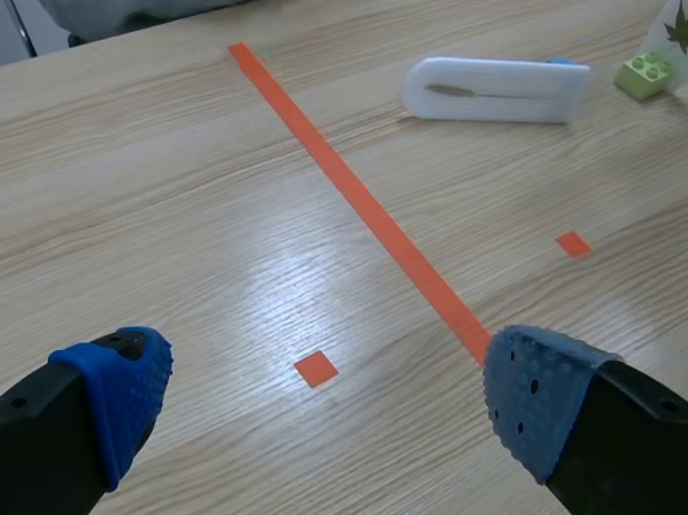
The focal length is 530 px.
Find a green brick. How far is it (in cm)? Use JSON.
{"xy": [644, 77], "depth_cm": 44.5}
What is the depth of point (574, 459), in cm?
9.5
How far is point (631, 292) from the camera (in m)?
0.35
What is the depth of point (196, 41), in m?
0.48
